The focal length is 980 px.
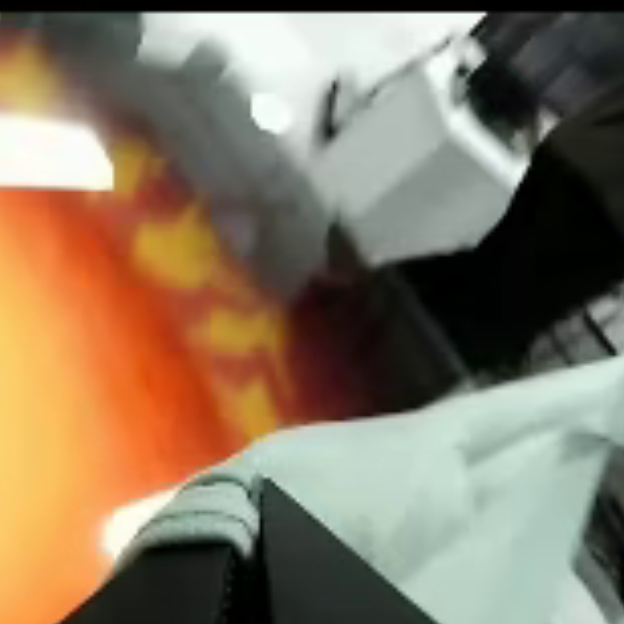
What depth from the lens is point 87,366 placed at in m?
0.72

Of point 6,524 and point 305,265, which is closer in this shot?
point 6,524

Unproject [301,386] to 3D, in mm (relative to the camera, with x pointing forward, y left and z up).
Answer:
(943, 10, -73)

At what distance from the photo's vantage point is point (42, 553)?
58.5cm

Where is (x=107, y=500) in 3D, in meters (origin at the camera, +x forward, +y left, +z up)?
(0.655, 0.140, -0.129)

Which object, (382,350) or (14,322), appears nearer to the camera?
(14,322)

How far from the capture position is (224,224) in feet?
3.33

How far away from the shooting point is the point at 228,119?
1.17 meters

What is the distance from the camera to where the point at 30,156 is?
82.9cm

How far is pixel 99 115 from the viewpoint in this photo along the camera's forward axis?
0.95 m

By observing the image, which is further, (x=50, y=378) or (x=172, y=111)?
(x=172, y=111)

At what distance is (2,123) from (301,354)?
361 millimetres

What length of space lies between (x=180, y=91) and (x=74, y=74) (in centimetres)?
17.7

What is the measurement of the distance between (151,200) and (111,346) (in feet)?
0.73

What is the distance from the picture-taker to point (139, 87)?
105.2 centimetres

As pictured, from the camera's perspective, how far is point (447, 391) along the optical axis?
3.927 feet

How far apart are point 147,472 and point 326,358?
1.132 ft

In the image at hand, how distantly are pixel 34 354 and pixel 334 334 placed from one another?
0.43m

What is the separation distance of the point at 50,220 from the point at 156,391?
168mm

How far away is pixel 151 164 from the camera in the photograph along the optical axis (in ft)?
3.20

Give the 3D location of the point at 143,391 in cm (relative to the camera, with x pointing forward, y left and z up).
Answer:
(75.7, 13.2, -6.2)
